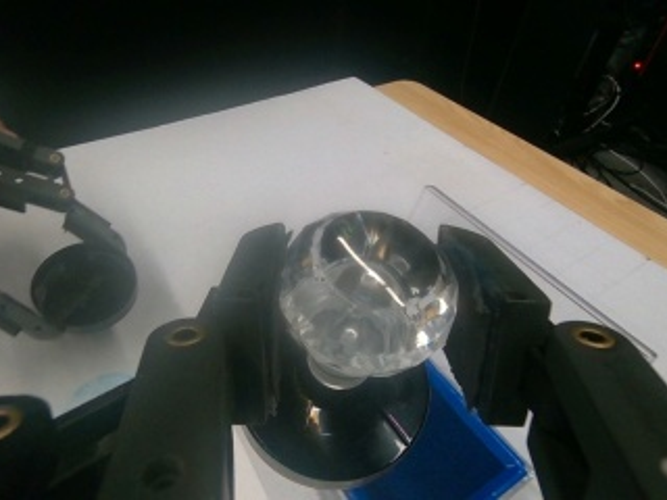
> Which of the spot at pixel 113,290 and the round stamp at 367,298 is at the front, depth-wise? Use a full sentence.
Between the spot at pixel 113,290 and the round stamp at 367,298, the one more in the foreground is the round stamp at 367,298.
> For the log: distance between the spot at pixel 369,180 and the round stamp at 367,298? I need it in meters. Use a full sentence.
The 3D distance between the spot at pixel 369,180 and the round stamp at 367,298 comes to 0.350 m.
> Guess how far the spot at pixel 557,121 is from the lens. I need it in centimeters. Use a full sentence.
The spot at pixel 557,121 lies at roughly 156.0 cm from the camera.
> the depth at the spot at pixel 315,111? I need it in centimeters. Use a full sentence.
The spot at pixel 315,111 is at a depth of 51.6 cm.
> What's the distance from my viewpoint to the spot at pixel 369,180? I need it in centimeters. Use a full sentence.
The distance between the lens and the spot at pixel 369,180 is 42.3 cm.
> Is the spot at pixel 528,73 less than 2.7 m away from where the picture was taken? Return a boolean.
true
